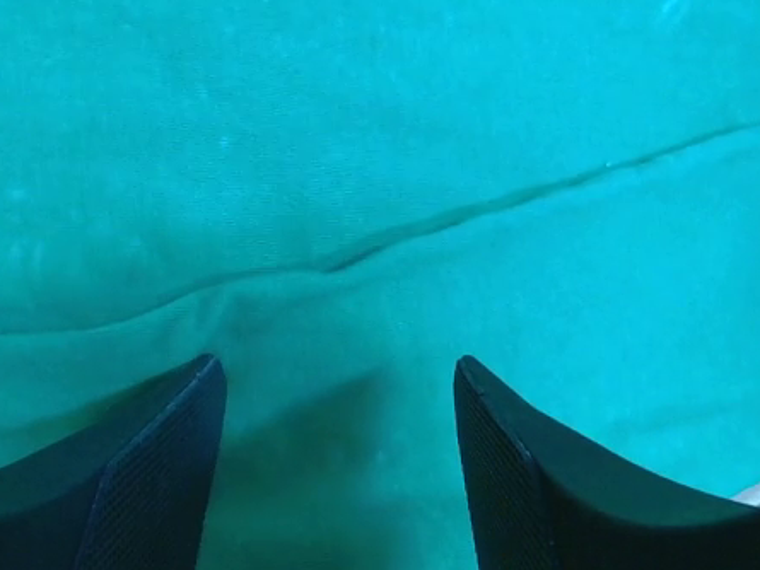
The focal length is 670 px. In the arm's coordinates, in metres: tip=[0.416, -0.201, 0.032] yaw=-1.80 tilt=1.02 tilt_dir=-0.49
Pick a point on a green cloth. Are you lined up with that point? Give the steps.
Green cloth: at (349, 130)
Where the gripper would land if it went straight down: (314, 370)
Offset right in the picture ≈ 0.009 m
Offset up in the picture ≈ 0.060 m
Picture right, in the arm's axes = (cos(yaw), sin(yaw)) = (cos(-1.80), sin(-1.80)) = (-0.227, -0.974)
Picture up, in the arm's axes = (-sin(yaw), cos(yaw)) = (0.974, -0.227)
Move = offset right × picture right + offset up × picture up = 0.009 × (-0.227, -0.974) + 0.060 × (0.974, -0.227) = (0.056, -0.022) m
New position = tip + move = (0.416, -0.201) + (0.056, -0.022) = (0.472, -0.223) m
Length of the move = √(0.056² + (-0.022)²) = 0.060 m
Lined up (within 0.02 m)? 0.060 ≥ 0.02, so no
